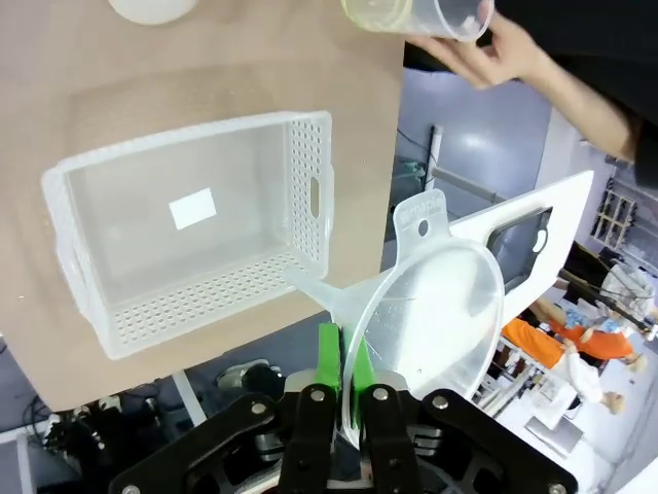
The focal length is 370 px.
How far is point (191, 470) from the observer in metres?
0.074

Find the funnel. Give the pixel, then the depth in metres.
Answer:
[432,310], 0.176 metres

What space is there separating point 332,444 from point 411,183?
1.357 m

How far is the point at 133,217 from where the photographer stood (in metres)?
0.368

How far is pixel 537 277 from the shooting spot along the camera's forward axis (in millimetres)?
1282

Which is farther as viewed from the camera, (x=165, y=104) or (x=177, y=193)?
(x=177, y=193)

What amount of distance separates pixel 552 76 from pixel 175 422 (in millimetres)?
1986

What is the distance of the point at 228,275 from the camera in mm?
469

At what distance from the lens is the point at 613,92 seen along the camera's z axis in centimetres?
32.0

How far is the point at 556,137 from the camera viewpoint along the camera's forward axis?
256.6 cm

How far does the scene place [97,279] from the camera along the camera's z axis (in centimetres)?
36.7

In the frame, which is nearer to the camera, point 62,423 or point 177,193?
point 177,193

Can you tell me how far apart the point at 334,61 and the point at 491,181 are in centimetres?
236.4

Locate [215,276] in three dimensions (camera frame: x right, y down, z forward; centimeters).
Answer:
(-14.9, 3.2, 46.5)

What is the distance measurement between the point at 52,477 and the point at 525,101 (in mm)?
3891

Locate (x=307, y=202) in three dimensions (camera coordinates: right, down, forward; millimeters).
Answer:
(-28, -60, 451)

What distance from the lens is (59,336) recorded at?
1.178ft

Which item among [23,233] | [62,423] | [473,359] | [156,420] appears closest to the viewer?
[473,359]
